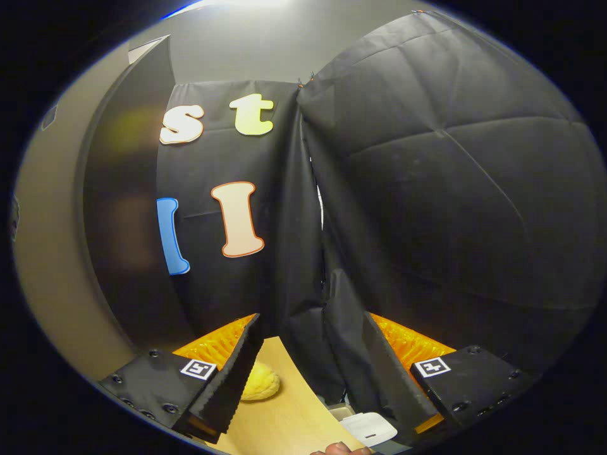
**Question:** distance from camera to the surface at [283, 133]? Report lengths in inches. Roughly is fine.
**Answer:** 33in

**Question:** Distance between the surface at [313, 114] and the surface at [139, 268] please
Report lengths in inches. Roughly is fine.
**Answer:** 35in

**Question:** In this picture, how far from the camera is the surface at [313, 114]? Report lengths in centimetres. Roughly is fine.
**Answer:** 76cm

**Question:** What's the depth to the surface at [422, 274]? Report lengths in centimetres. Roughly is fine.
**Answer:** 43cm

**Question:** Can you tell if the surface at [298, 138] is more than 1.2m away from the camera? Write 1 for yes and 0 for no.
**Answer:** 0

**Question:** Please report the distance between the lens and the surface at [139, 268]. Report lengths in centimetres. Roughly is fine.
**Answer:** 35cm

